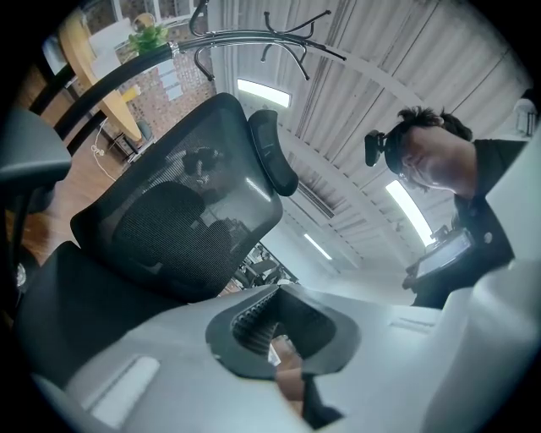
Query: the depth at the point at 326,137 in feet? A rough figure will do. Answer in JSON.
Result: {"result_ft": 6}
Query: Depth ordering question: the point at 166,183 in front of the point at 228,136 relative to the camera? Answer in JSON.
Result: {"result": true}
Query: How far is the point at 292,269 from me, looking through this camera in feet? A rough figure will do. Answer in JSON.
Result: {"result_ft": 13}
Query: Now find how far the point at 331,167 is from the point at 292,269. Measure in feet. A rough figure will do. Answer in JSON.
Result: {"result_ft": 11}
